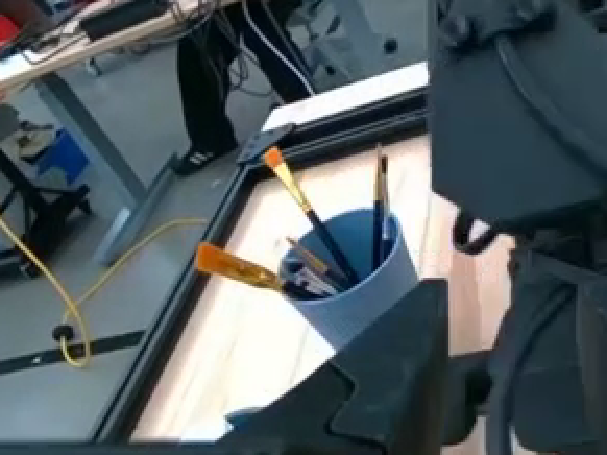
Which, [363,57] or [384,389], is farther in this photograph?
[363,57]

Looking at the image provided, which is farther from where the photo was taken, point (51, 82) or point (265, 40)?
point (51, 82)

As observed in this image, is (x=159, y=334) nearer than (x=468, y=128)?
No

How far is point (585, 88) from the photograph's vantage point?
178mm

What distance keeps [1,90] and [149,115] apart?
1.490 m

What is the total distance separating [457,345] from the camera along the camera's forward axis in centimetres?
45.1

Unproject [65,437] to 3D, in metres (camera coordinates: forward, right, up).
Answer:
(2.136, -0.655, -0.595)

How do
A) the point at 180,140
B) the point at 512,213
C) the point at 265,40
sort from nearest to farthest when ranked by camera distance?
the point at 512,213
the point at 265,40
the point at 180,140

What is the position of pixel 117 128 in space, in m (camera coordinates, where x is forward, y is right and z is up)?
(3.971, -0.981, 0.546)

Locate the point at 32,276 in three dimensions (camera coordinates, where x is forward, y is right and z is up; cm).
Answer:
(312.9, -109.6, -20.0)

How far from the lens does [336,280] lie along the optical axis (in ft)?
1.251

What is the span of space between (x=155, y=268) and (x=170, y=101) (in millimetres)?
1530

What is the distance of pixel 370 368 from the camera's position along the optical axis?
0.075 metres

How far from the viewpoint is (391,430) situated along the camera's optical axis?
65 millimetres

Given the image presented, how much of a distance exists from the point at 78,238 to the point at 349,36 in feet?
4.876

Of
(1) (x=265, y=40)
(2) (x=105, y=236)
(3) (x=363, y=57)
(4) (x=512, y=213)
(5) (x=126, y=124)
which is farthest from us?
(5) (x=126, y=124)

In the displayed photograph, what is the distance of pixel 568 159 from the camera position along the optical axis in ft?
0.585

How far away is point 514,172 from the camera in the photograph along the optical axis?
7.30 inches

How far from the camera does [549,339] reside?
7.86 inches

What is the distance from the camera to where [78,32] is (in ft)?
7.992

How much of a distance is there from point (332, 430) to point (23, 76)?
251.7 cm

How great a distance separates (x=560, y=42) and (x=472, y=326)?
0.302 meters

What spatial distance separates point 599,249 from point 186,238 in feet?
8.573
